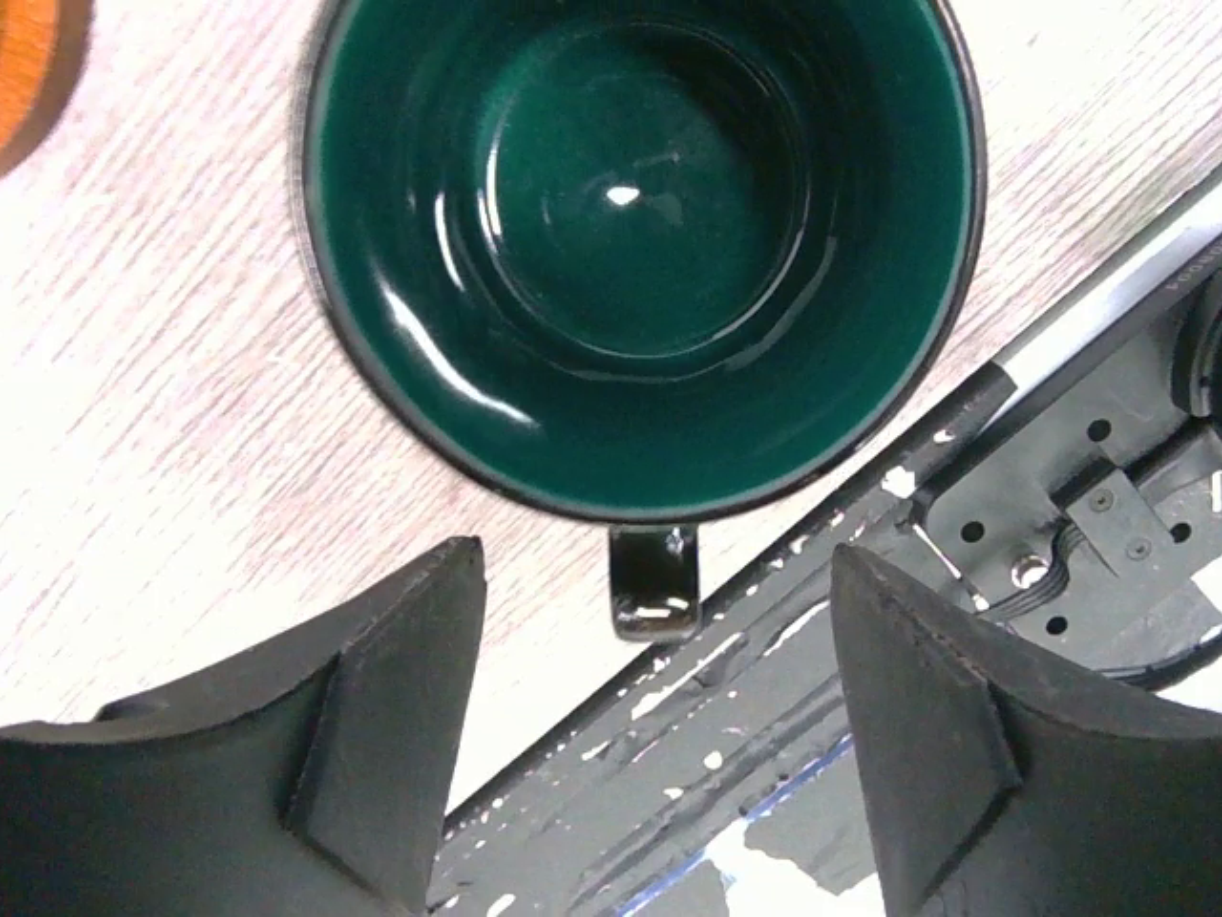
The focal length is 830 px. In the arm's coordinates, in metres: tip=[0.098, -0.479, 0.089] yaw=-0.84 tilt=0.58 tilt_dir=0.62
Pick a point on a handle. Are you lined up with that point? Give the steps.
Handle: pixel (653, 577)
Where the gripper would land: (654, 562)
Offset right in the image ≈ -0.001 m
Offset up in the image ≈ 0.003 m
Image right, in the arm's axes = (cos(yaw), sin(yaw)) = (cos(-0.84), sin(-0.84)) = (0.667, -0.745)
Image up, in the arm's axes = (-sin(yaw), cos(yaw)) = (0.745, 0.667)
Move = offset right * image right + offset up * image up = -0.001 * (0.667, -0.745) + 0.003 * (0.745, 0.667) = (0.002, 0.003) m
Goal = tip + move = (0.098, -0.479) + (0.002, 0.003) = (0.100, -0.476) m
Length of the move = sqrt(0.002^2 + 0.003^2) = 0.004 m
Lined up (within 0.02 m)? 0.004 < 0.02, so yes
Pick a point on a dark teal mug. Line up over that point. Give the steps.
Dark teal mug: pixel (642, 191)
Where the gripper would land: (654, 562)
Offset right in the image ≈ 0.001 m
Offset up in the image ≈ 0.065 m
Image right, in the arm's axes = (cos(yaw), sin(yaw)) = (cos(-0.84), sin(-0.84)) = (0.667, -0.745)
Image up, in the arm's axes = (-sin(yaw), cos(yaw)) = (0.745, 0.667)
Move = offset right * image right + offset up * image up = 0.001 * (0.667, -0.745) + 0.065 * (0.745, 0.667) = (0.049, 0.043) m
Goal = tip + move = (0.098, -0.479) + (0.049, 0.043) = (0.147, -0.436) m
Length of the move = sqrt(0.049^2 + 0.043^2) = 0.065 m
Lined up to begin with (within 0.02 m)? 0.065 >= 0.02, so no
